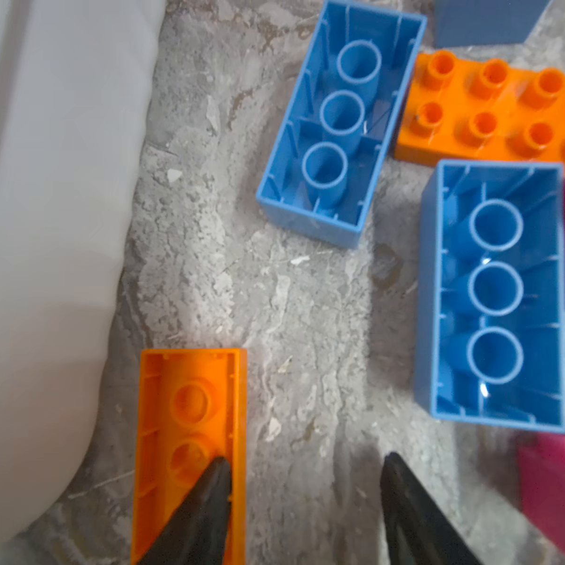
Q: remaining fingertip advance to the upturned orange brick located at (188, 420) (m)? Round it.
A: 0.01
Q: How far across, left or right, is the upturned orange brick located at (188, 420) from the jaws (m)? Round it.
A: 0.03 left
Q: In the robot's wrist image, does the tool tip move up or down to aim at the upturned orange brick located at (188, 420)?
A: up
